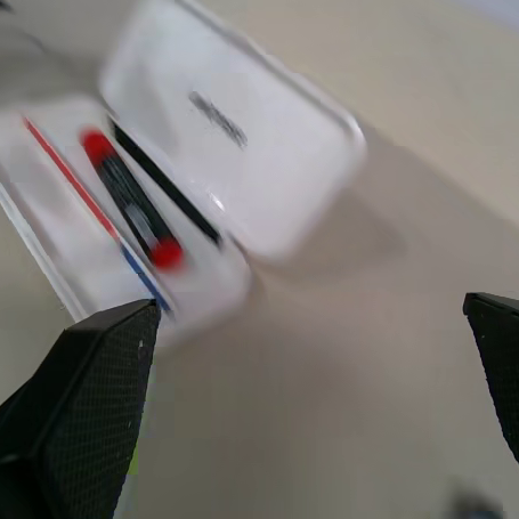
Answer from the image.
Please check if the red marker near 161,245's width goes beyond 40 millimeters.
nope

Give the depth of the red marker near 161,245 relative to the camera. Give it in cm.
25.1 centimeters

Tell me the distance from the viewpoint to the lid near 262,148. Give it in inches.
10.8 inches

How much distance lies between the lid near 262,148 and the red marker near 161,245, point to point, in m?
0.086 meters

